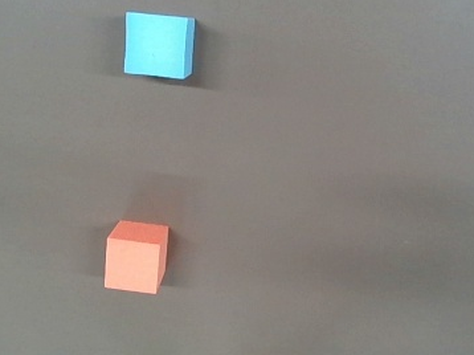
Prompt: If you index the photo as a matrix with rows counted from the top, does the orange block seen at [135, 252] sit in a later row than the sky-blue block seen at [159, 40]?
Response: Yes.

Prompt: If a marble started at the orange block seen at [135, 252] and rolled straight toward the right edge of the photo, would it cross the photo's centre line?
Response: Yes.

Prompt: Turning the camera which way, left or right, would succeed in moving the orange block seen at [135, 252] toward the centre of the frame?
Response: Left.

